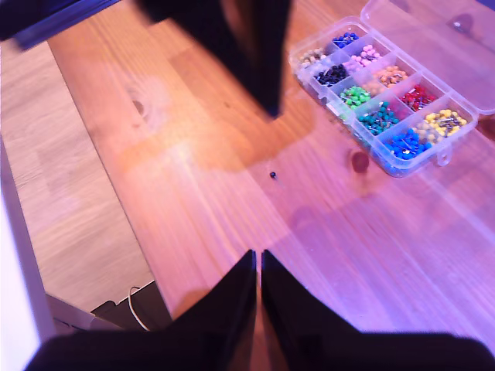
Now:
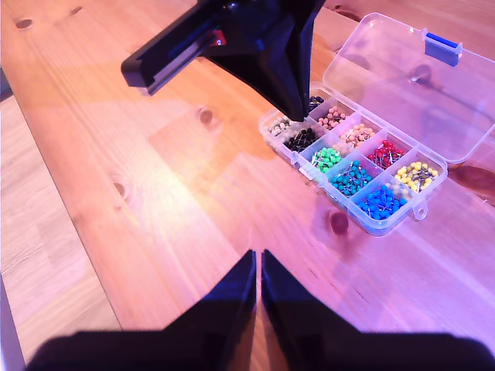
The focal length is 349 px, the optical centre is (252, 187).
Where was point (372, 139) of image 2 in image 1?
[404, 82]
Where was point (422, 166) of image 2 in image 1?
[452, 114]
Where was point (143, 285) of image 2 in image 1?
[159, 201]
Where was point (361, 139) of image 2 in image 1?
[393, 81]
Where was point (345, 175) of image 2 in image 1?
[372, 115]
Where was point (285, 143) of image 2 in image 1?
[313, 76]
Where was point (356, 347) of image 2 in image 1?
on the gripper
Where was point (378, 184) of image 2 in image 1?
[405, 127]
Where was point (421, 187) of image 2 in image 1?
[447, 134]
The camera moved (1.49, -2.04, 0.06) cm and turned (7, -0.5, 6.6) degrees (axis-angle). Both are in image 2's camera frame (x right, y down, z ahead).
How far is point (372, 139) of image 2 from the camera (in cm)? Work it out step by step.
Same point in image 1: (404, 82)
Lens distortion: small
With the camera's turn undone = (404, 82) rotated by (-7, 0.5, -6.6) degrees = (392, 110)
Disparity in y = 110 − 139 = -29 px
Pixels from centre = 110 − 187 = -77 px
Depth = (focal length × move down − pixels from centre × move ahead) / disparity = (349 × (-2.04) − (-77) × 0.06) / (-29) = (-711.96 − (-4.62)) / (-29) = -707.34 / (-29) = 24.4 cm
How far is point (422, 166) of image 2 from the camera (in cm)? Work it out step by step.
Same point in image 1: (452, 114)
Lens distortion: small
With the camera's turn undone = (452, 114) rotated by (-7, 0.5, -6.6) degrees = (445, 135)
Disparity in y = 135 − 166 = -31 px
Pixels from centre = 135 − 187 = -52 px
Depth = (focal length × move down − pixels from centre × move ahead) / disparity = (349 × (-2.04) − (-52) × 0.06) / (-31) = (-711.96 − (-3.12)) / (-31) = -708.84 / (-31) = 22.9 cm
